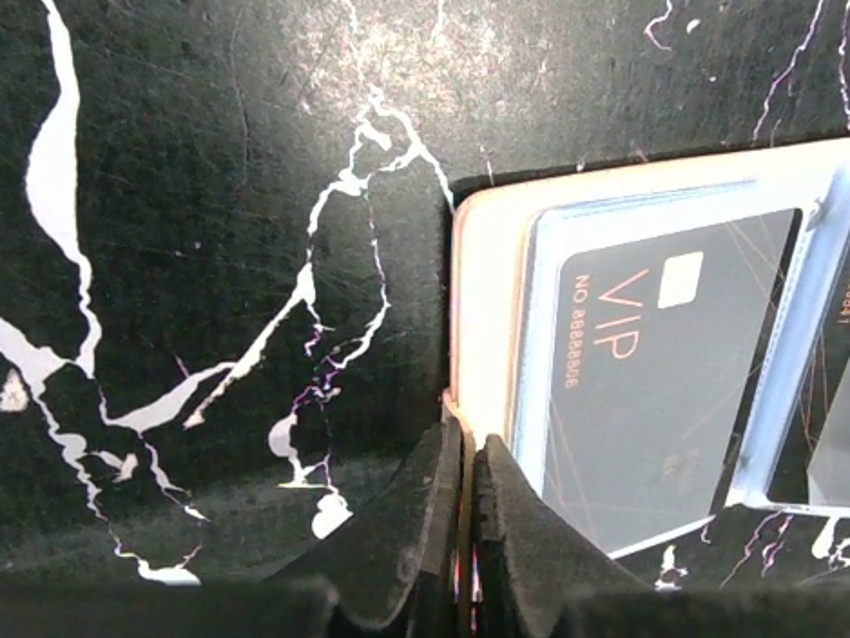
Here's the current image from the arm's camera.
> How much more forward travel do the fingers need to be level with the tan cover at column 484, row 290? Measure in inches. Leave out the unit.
0.6
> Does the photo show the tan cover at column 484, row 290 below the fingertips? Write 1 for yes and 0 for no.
0
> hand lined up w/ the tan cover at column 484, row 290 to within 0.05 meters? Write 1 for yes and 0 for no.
1
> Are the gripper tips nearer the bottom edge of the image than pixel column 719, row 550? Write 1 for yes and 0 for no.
0
